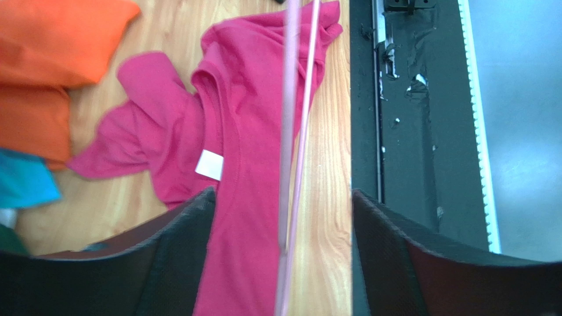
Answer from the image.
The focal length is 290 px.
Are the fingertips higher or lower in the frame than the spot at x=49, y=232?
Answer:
Higher
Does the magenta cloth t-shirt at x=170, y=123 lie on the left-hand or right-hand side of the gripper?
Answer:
Left
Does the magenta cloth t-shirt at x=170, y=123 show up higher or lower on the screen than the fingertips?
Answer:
Higher
